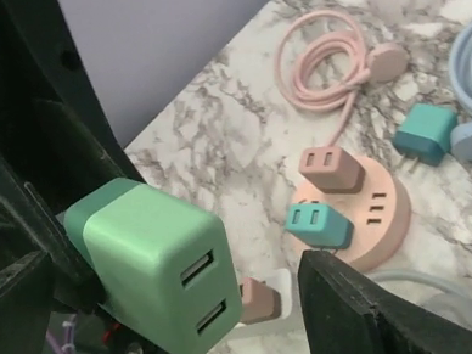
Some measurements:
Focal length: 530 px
To push the pink round socket hub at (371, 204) off the nearer of the photo's left and right edges, which side of it do I poke, left or right?
[1] right
[2] left
[2] left
Which direction would be a mistaken instruction for sliding from the pink round socket hub over to the teal plug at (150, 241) in this image, left or right?
[1] right
[2] left
[1] right
Would the teal plug lead if the teal plug and the pink round socket hub got reeled in toward the camera together?
[1] yes
[2] no
[1] yes
